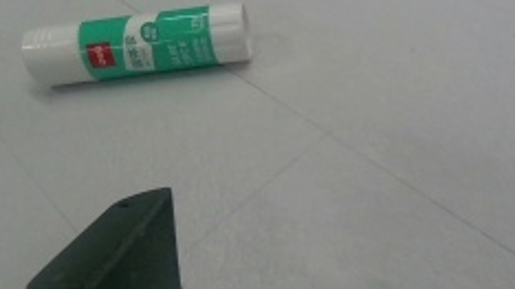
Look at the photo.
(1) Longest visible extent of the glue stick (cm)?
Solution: 9.8
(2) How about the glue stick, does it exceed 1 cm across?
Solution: Yes
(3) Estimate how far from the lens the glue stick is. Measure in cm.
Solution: 20.2
